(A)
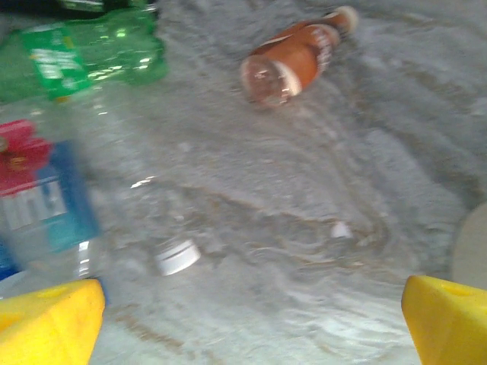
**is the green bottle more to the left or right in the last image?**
left

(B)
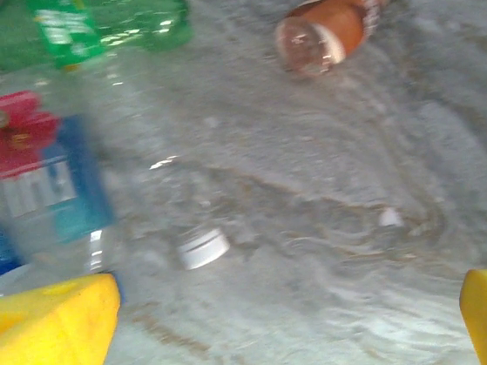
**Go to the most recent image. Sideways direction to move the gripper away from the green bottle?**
right

